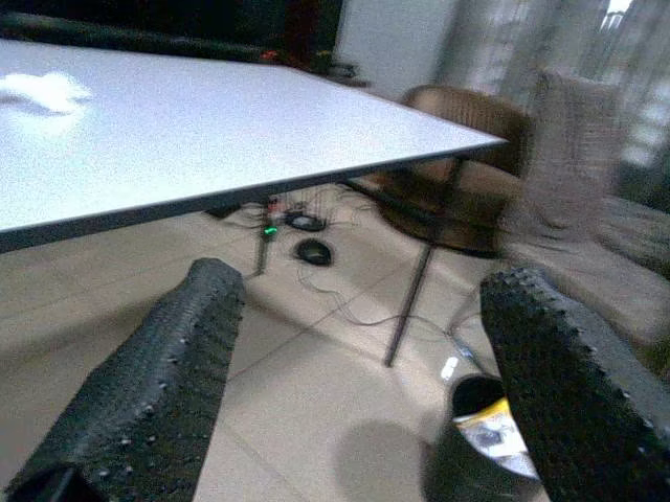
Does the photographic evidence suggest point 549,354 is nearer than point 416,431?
Yes

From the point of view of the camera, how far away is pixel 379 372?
1187 millimetres

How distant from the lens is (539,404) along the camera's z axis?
0.256ft

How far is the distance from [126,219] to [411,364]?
1064 millimetres

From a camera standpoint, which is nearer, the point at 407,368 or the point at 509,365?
the point at 509,365

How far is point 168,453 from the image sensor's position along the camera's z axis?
6.3 cm

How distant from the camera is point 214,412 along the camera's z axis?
0.08 meters

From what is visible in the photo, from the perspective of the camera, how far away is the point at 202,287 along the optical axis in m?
0.08

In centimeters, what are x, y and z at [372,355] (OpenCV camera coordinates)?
(11.2, 31.8, 124.3)

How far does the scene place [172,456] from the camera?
0.06 m

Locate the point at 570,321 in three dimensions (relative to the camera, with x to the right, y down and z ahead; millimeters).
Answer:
(40, 13, 73)

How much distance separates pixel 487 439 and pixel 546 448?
35.44 inches

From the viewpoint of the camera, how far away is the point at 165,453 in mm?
62

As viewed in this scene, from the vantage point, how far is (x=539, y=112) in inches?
43.06

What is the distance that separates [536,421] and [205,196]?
1.081ft

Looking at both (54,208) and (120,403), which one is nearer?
(120,403)

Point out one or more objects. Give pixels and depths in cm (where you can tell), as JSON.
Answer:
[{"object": "tabletop leg", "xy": [407, 303], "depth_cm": 112.4}, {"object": "bin", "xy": [476, 433]}, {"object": "brown armchair", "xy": [488, 184]}]
